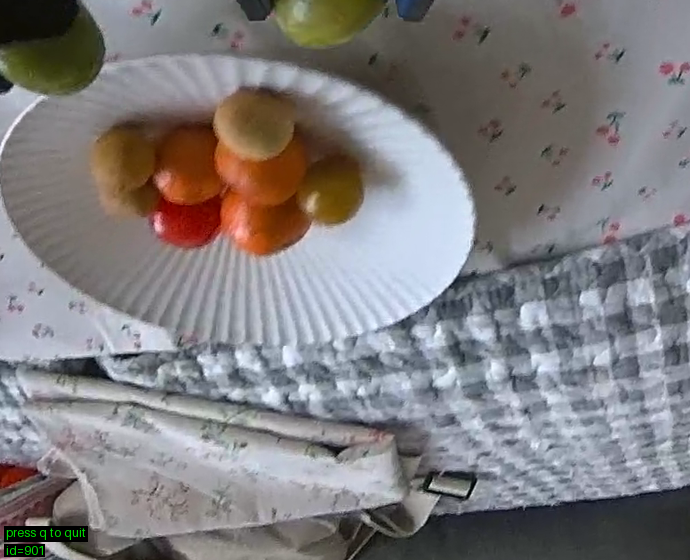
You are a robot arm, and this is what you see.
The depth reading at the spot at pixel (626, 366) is 37 cm.
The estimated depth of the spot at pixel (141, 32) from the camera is 24 cm.
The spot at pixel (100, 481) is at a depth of 58 cm.
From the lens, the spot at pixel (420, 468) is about 58 cm away.
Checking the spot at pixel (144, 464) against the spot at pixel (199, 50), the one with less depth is the spot at pixel (199, 50).
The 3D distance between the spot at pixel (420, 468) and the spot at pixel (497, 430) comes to 14 cm.
